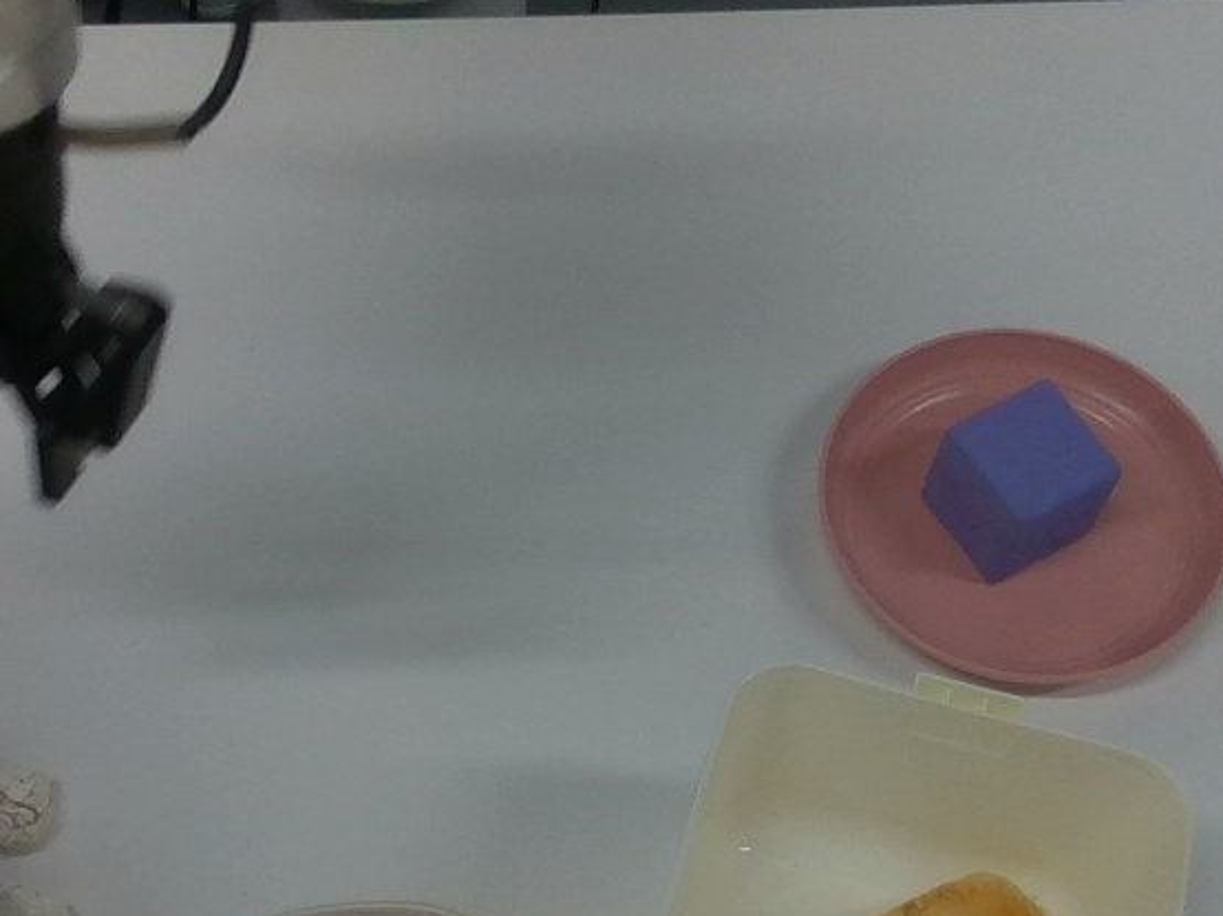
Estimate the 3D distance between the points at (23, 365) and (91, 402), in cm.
2.4
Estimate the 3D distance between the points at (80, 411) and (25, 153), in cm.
10.1
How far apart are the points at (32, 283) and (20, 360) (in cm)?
4.4
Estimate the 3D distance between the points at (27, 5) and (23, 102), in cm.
2.9
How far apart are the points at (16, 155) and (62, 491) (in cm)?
15.5
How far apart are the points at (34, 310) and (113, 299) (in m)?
0.025
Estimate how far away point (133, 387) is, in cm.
65.8
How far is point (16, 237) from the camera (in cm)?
58.6
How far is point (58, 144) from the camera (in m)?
0.584
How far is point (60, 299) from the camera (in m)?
0.614
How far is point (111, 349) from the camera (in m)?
0.614
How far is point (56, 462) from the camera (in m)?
0.683
